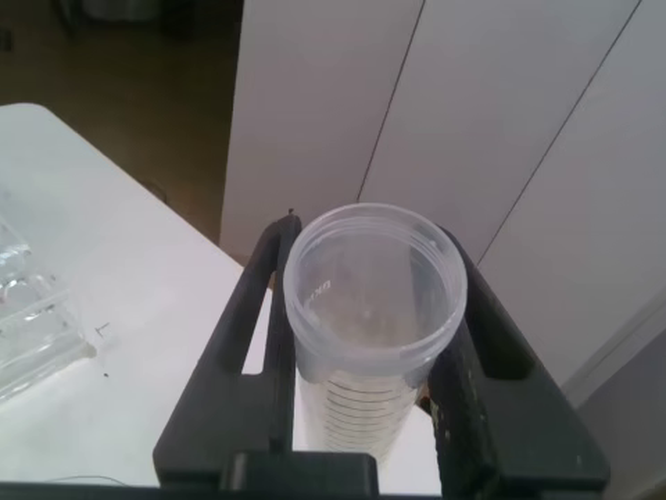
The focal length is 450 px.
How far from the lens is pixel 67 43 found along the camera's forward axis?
101.53 inches

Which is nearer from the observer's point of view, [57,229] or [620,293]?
[57,229]

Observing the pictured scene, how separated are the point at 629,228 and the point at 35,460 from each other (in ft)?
2.854

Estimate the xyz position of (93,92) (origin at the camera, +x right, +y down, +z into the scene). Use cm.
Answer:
(-121.0, -79.6, 223.4)

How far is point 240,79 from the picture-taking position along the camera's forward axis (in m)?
1.152

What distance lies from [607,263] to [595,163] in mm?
192

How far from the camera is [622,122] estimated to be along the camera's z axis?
80.9cm

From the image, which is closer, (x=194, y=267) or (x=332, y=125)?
(x=194, y=267)

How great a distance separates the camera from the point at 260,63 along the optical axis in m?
1.124

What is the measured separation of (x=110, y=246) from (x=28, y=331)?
5.82 inches

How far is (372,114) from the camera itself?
1.208 metres

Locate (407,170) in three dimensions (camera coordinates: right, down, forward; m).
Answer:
(0.199, -0.214, 1.224)

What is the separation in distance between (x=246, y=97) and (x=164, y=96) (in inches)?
55.60

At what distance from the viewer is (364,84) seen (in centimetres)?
115.4

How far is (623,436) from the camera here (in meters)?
1.044

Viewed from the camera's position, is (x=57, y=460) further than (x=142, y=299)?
No

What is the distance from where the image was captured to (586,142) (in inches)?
34.77

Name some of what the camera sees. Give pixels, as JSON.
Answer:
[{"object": "clear ridged test tube", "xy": [371, 320]}]
